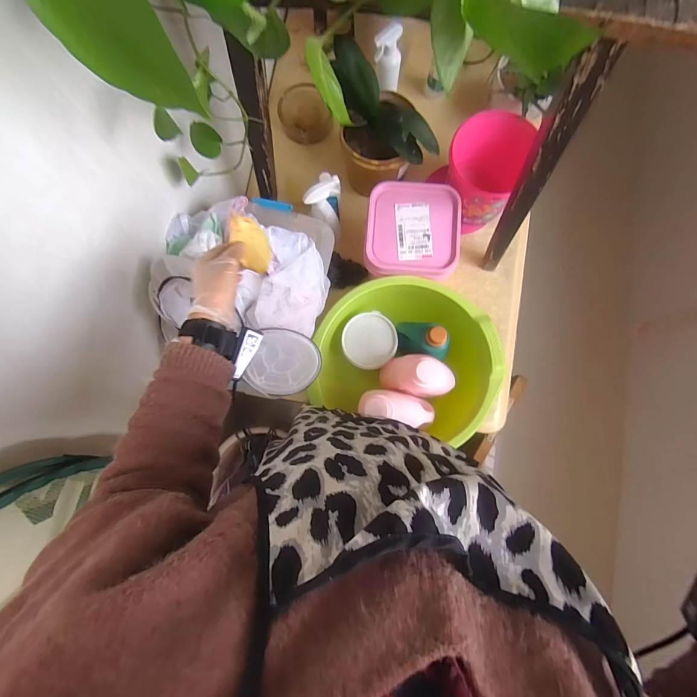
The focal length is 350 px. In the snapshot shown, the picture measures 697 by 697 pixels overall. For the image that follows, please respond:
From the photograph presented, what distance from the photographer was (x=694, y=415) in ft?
3.597

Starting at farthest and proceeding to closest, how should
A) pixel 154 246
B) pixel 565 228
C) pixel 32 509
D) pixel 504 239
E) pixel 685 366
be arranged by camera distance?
pixel 565 228 → pixel 685 366 → pixel 504 239 → pixel 154 246 → pixel 32 509

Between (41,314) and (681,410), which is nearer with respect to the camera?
(41,314)

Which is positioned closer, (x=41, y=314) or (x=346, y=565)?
(x=346, y=565)

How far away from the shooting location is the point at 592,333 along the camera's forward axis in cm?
168.7

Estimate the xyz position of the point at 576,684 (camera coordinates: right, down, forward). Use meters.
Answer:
(0.112, 0.166, 0.175)

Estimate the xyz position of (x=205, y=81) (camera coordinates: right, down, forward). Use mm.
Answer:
(-207, -387, 513)

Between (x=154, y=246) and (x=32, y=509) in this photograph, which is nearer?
(x=32, y=509)

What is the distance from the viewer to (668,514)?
1.169m

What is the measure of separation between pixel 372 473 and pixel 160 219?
635 millimetres

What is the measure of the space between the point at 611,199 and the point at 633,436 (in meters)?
1.022

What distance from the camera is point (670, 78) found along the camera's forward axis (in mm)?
1240

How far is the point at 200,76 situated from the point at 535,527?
2.201 feet

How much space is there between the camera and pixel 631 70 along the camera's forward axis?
1330 mm

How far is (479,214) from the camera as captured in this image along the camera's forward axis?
0.901m

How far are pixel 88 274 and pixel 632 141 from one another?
1.908 meters

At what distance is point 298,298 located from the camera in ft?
2.166

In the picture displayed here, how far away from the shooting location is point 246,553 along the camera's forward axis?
0.207m

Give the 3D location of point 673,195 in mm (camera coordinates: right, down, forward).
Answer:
(1241, -586, 1353)

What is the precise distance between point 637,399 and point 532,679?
4.890ft

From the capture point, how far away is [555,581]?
226mm

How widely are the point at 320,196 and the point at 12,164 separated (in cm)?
50.8

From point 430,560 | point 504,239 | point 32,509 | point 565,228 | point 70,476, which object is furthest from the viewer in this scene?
point 565,228
